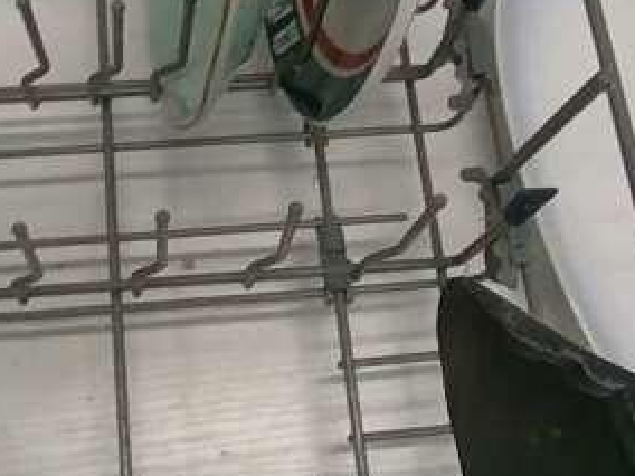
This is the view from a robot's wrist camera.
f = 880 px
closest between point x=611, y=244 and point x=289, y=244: point x=289, y=244
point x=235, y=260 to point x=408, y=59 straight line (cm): 12
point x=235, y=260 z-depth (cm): 37
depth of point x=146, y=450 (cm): 35
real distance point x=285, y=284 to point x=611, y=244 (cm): 15
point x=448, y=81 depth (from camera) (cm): 40
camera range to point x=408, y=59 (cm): 39
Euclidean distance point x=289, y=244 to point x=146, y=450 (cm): 10
